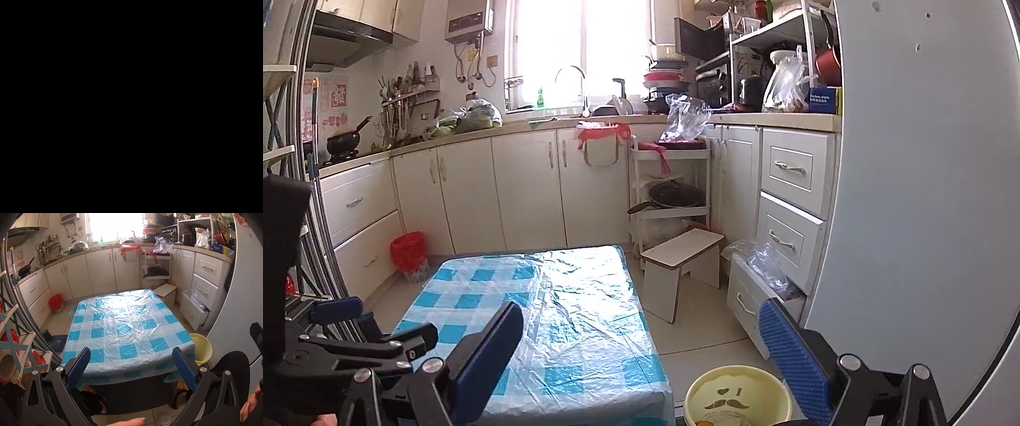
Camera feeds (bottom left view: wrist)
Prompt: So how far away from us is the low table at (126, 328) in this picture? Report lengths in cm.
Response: 41.3 cm

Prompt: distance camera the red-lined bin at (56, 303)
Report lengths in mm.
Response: 1193 mm

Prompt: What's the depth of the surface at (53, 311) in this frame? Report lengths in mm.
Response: 1332 mm

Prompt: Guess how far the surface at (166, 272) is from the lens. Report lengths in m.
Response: 1.233 m

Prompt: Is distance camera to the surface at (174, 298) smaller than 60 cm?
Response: no

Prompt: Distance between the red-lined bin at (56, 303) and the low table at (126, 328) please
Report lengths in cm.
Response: 136.9 cm

